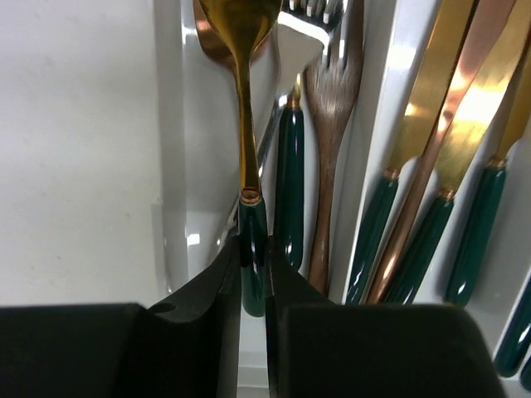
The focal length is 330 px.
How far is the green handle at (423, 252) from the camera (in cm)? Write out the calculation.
Real size ~ 1.2 cm
Edges: (410, 246), (431, 256)
Size in pixels = sqrt((431 - 410)**2 + (256 - 246)**2) = 23 px
Distance from the camera = focal length * real size / size in pixels = 330 * 1.2 / 23 = 17.2 cm
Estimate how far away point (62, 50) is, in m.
0.14
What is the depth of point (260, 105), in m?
0.14
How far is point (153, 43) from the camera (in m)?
0.14
